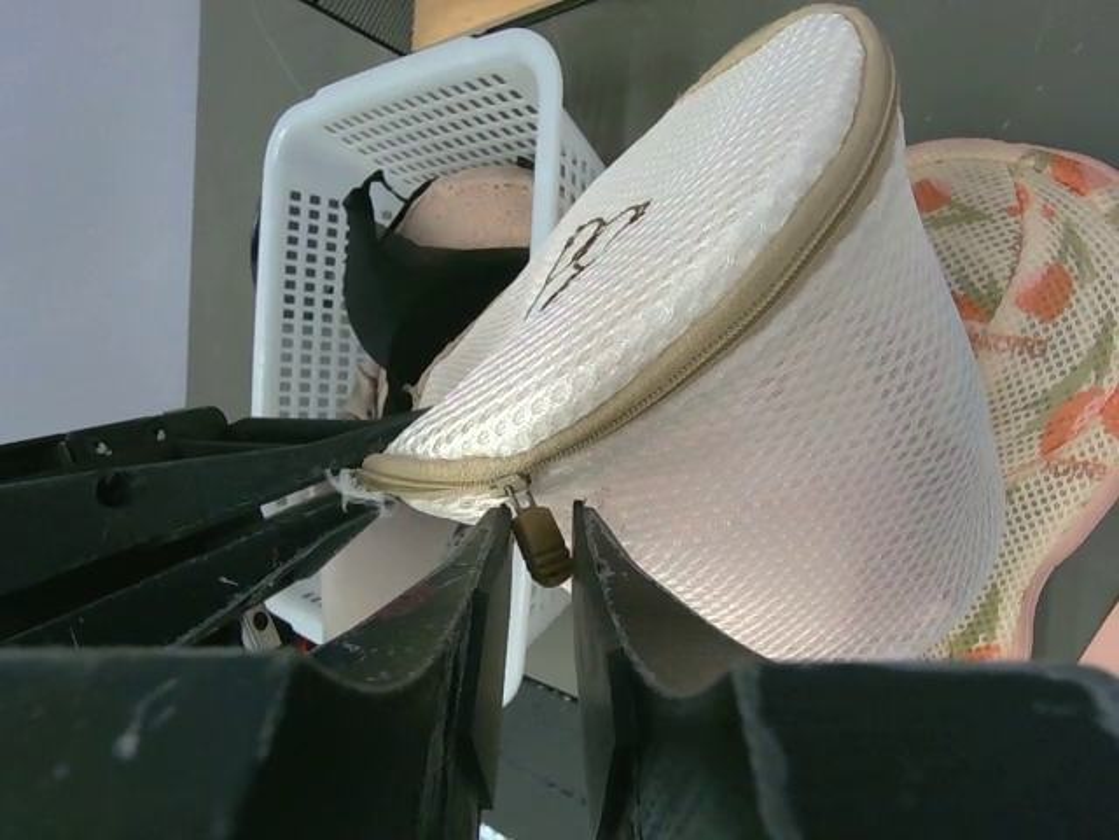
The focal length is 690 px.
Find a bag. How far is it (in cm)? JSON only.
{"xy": [1020, 217], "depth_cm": 26.1}
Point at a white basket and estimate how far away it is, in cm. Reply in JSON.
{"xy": [467, 104], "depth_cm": 39.2}
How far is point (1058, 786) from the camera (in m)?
0.031
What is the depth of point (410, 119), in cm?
42.2
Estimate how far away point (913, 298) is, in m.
0.156
